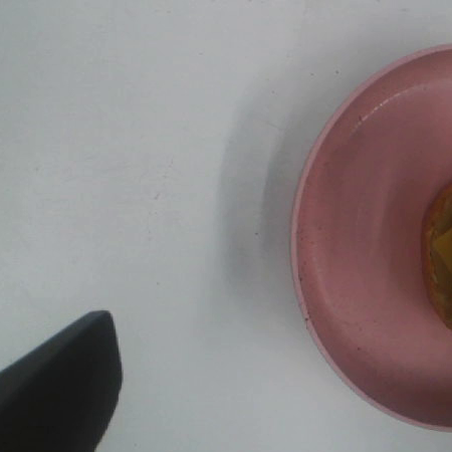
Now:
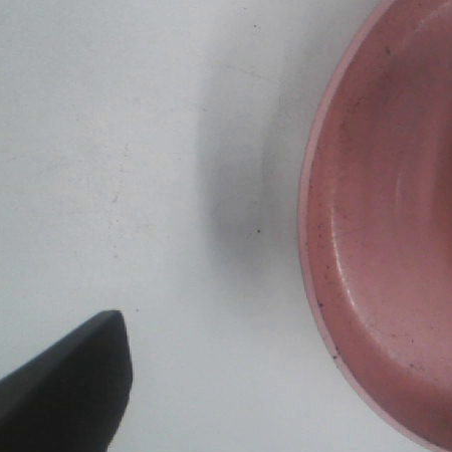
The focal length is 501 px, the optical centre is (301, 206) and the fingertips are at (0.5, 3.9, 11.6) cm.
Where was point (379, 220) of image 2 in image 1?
[344, 235]
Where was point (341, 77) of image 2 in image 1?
[327, 132]
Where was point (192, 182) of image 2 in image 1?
[214, 192]
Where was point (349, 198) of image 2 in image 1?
[324, 216]
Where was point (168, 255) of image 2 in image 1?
[188, 244]
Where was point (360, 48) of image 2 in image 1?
[342, 114]
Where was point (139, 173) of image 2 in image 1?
[177, 180]
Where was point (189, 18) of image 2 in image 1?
[229, 81]
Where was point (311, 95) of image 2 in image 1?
[306, 143]
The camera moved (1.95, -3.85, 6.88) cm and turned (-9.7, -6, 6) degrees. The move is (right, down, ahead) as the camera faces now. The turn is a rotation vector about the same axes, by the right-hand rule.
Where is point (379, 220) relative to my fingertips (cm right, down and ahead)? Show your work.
Match in image 1: (344, 235)
Lens distortion: small
With the camera's turn undone = (344, 235) rotated by (9.7, 6, -6) degrees = (396, 142)
Parallax in y = 142 - 220 = -78 px
Pixels from centre = 142 - 206 = -64 px
Depth = (focal length * move down - pixels from centre * move ahead) / parallax = (501 * (-3.85) - (-64) * 6.88) / (-78) = (-1928.85 - (-440.32)) / (-78) = -1488.53 / (-78) = 19.1 cm
Right of the camera = (x - centre x) * depth / focal length = (379 - 301) * 19.1 / 501 = 3.0 cm
Down from the camera = (y - centre y) * depth / focal length = (220 - 206) * 19.1 / 501 = 0.5 cm
From the fingertips = (right, down, depth) - fingertips = (3.0, 0.5, 19.1) - (0.5, 3.9, 11.6) = (2.5, -3.4, 7.5) cm
Between the fingers? no
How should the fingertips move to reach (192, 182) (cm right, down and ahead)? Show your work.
Match in image 1: (214, 192)
Lens distortion: small
With the camera's turn undone = (214, 192) rotated by (9.7, 6, -6) degrees = (261, 113)
Parallax in x = 261 - 192 = 69 px
Pixels from centre = 261 - 301 = -40 px
Depth = (focal length * move right - pixels from centre * move ahead) / parallax = (501 * 1.95 - (-40) * 6.88) / 69 = (976.95 - (-275.2)) / 69 = 1252.15 / 69 = 18.1 cm
Right of the camera = (x - centre x) * depth / focal length = (192 - 301) * 18.1 / 501 = -3.9 cm
Down from the camera = (y - centre y) * depth / focal length = (182 - 206) * 18.1 / 501 = -0.9 cm
From the fingertips = (right, down, depth) - fingertips = (-3.9, -0.9, 18.1) - (0.5, 3.9, 11.6) = (-4.4, -4.8, 6.5) cm
Between the fingers? no
